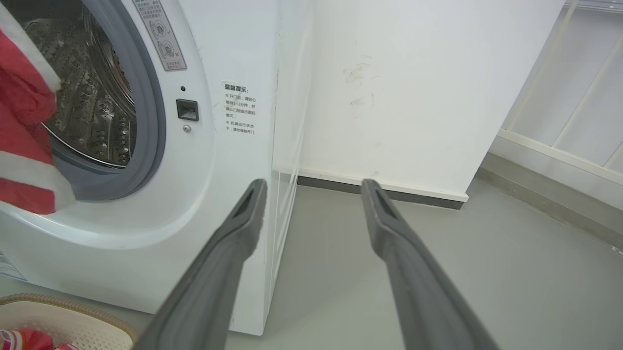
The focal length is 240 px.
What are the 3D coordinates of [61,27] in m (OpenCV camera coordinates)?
(-0.544, -0.314, 0.490)

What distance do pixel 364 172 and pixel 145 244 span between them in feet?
2.489

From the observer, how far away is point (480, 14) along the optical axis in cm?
66.3

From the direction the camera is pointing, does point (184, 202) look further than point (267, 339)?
No

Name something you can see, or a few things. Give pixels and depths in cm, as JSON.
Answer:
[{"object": "white wall", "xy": [413, 87], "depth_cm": 78.2}]

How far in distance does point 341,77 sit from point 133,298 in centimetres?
79.1

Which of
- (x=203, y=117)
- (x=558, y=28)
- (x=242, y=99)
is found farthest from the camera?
(x=558, y=28)

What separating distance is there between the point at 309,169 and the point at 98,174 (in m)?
0.685

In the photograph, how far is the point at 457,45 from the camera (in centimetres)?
70.9

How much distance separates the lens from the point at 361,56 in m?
0.750

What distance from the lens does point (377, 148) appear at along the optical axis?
2.938 ft

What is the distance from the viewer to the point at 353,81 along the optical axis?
79.1 cm

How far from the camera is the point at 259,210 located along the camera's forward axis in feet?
0.322

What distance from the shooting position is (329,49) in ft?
2.460

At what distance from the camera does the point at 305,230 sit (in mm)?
795

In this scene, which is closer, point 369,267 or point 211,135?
point 211,135

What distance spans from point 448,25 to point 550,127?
3.050 ft

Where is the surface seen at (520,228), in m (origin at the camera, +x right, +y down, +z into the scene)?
(0.828, 0.225, 0.917)
